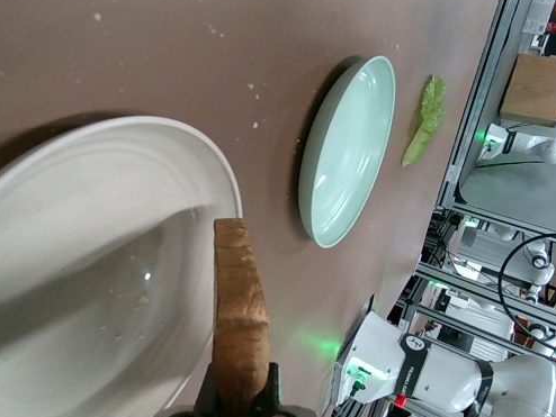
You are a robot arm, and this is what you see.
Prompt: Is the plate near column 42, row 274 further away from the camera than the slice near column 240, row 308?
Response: yes

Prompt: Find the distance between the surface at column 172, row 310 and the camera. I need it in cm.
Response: About 27.6 cm from the camera.

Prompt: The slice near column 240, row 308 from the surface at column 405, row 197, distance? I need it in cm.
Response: It's about 84.0 cm.

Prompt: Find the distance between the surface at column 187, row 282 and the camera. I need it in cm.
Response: Roughly 28.0 cm.

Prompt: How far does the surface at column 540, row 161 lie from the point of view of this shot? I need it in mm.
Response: Roughly 2531 mm from the viewpoint.

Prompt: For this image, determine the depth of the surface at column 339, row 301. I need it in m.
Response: Somewhere near 0.722 m.

